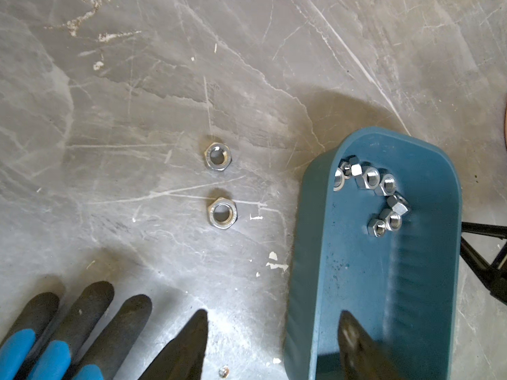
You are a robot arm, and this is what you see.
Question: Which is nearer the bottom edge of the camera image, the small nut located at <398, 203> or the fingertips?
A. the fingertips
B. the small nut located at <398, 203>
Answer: A

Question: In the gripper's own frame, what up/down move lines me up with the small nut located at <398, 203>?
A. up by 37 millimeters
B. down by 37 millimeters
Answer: B

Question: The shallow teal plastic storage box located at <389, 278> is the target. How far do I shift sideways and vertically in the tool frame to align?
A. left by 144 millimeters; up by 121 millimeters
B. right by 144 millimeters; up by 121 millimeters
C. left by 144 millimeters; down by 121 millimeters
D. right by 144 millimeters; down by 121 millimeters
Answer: D

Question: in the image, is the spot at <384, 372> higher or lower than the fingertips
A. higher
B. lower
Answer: B

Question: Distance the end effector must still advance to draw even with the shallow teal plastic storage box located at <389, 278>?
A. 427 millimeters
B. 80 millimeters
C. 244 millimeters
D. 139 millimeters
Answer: D

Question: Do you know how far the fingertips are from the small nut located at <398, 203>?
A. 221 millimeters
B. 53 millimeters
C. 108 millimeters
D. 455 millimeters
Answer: A

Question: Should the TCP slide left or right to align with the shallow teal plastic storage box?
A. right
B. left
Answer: A

